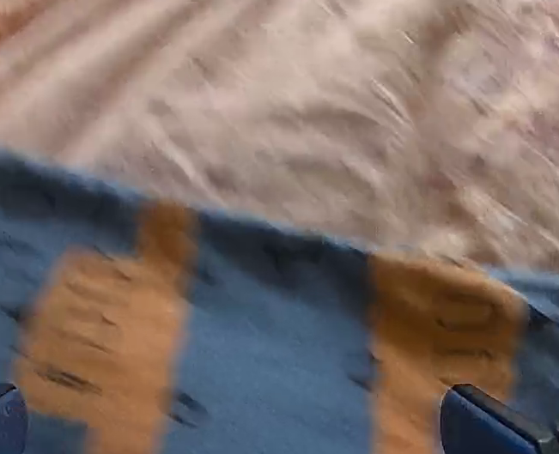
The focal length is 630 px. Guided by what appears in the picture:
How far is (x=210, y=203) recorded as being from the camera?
0.212 meters

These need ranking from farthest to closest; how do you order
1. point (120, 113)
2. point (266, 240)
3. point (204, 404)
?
point (120, 113) > point (266, 240) > point (204, 404)

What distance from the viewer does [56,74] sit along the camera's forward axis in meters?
0.255

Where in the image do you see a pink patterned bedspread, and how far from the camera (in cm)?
(312,6), 28.2 cm

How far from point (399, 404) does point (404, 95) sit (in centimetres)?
12.5

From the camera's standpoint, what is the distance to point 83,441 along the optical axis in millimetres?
155

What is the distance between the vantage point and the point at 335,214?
21.0 cm

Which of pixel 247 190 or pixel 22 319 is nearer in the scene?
pixel 22 319

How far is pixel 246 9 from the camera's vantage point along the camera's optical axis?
0.280 metres

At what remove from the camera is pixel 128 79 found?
0.825ft

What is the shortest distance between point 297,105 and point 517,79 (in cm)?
9.6

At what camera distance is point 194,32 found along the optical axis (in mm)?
269

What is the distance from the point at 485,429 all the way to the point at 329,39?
192 millimetres

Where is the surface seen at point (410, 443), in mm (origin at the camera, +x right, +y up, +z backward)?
(34, -55, -158)

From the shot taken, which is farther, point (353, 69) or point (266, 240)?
point (353, 69)

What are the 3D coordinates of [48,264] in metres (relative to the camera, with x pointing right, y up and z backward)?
(-0.070, -0.011, -0.188)

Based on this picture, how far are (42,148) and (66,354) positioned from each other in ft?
0.305

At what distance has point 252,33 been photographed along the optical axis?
27.0 centimetres
